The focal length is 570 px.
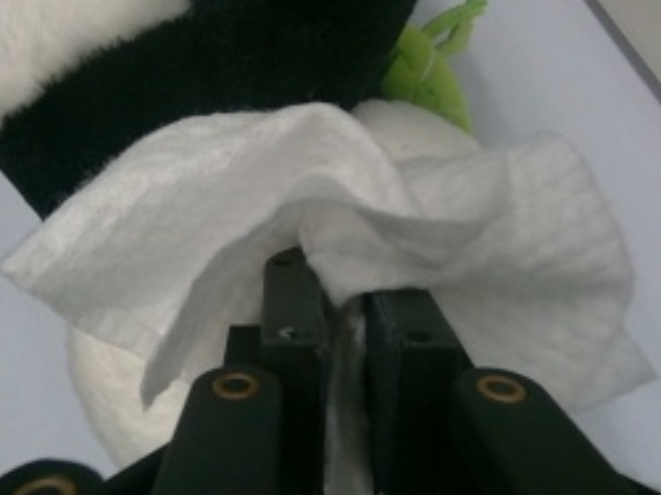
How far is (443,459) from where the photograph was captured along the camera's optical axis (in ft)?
0.250

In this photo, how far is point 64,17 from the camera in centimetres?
11.3

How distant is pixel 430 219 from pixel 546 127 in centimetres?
17.9

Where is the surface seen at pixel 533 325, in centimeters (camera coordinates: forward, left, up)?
(10.1, -3.4, -1.3)

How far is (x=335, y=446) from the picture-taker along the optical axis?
0.296 ft

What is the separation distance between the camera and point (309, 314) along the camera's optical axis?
0.267 feet

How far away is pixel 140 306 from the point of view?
0.093m

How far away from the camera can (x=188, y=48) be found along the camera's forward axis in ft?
0.398

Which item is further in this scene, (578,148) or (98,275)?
(578,148)

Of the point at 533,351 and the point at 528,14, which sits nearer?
the point at 533,351

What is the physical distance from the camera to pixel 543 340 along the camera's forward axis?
101mm

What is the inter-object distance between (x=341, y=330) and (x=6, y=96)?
0.299 ft

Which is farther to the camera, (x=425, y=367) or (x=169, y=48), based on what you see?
(x=169, y=48)

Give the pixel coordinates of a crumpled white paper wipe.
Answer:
(338, 185)

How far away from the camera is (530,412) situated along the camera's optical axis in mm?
66

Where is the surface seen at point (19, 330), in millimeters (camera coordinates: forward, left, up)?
(223, 128, -34)

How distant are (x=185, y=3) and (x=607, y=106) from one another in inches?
7.56
